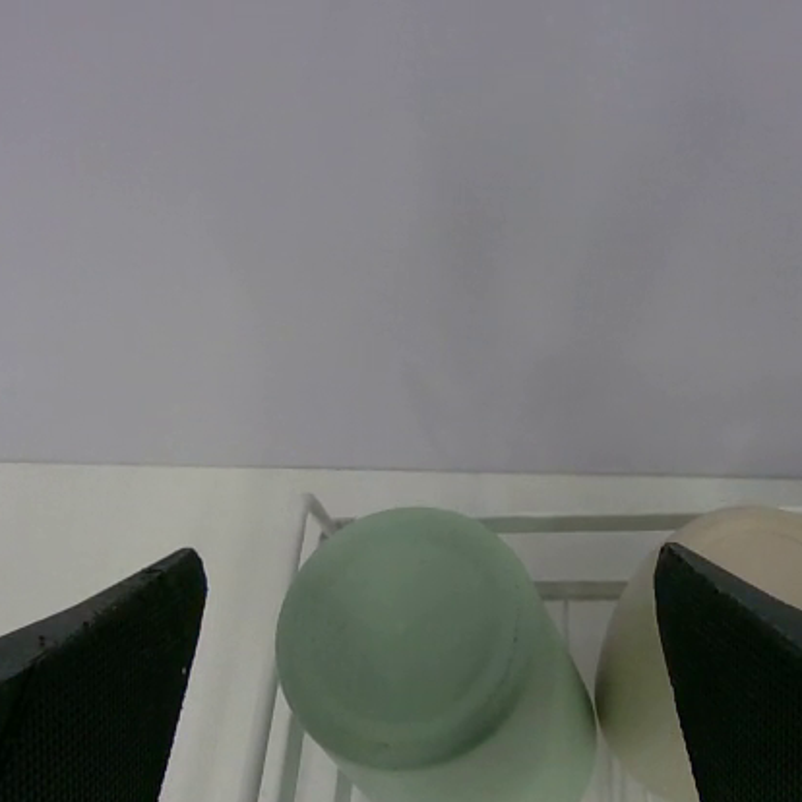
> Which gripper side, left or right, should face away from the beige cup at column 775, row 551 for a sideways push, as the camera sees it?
left
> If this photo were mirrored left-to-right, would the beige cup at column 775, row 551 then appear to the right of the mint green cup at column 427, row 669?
no
